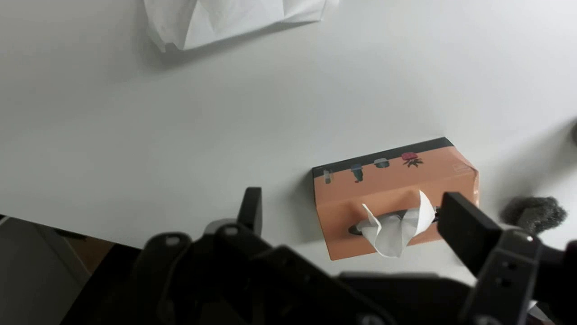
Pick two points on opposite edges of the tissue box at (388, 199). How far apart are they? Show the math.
Physical span: about 23.4 cm
Edge pixels: (318, 216), (479, 178)
Span in the image = sqrt((479 - 318)^2 + (216 - 178)^2) = 165 px
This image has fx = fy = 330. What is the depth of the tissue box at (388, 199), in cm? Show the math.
Depth = focal length * physical span / span in the image = 330 * 23.4 / 165 = 46.8 cm
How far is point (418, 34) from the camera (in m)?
0.498
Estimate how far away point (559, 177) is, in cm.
60.8
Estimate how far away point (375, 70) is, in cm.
52.5
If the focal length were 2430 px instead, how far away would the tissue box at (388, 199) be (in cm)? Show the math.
Depth = focal length * physical span / span in the image = 2430 * 23.4 / 165 = 344.6 cm
